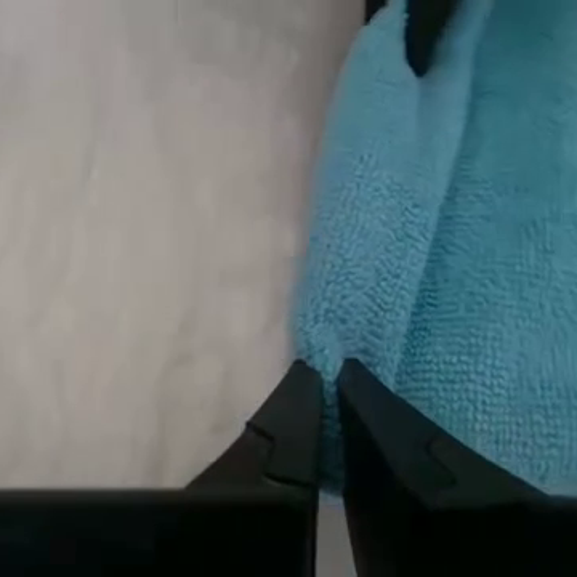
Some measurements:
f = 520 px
Relative to the jaws and in their own frame, the towel at [548, 265] is 5.6 centimetres to the right, 1.6 centimetres up and 2.7 centimetres forward.
